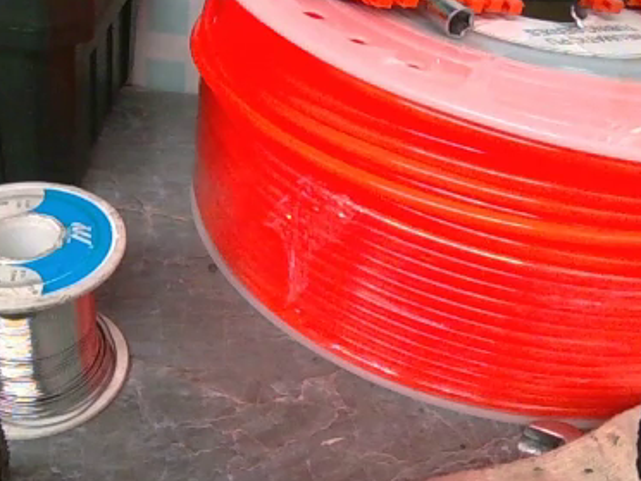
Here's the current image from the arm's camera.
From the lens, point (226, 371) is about 26.2 cm away.
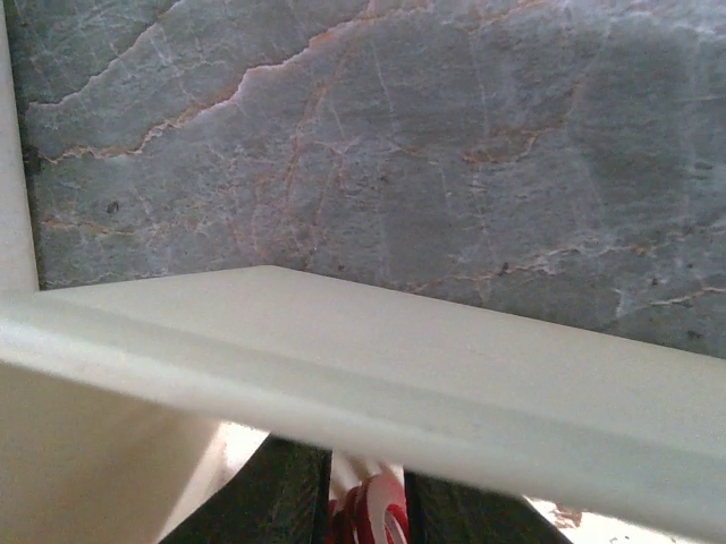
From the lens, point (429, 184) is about 9.7 cm away.
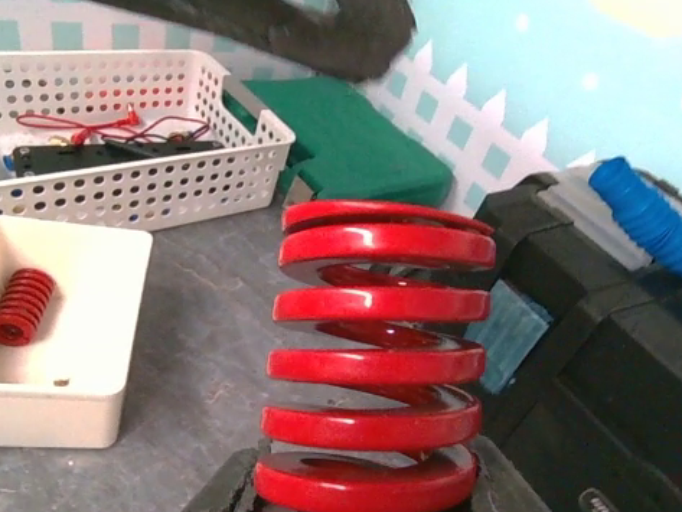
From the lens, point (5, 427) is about 32.0 cm away.
